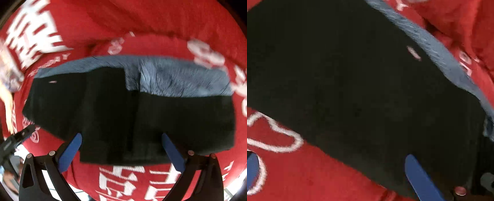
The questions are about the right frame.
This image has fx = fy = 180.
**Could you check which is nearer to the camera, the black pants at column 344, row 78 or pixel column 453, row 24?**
black pants at column 344, row 78

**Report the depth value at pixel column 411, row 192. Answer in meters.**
0.172

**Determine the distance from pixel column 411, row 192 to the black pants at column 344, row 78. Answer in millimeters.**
141

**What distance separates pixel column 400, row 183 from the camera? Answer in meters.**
0.164

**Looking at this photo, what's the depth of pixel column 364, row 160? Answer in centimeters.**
14.5

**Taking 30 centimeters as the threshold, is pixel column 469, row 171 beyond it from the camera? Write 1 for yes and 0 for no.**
0

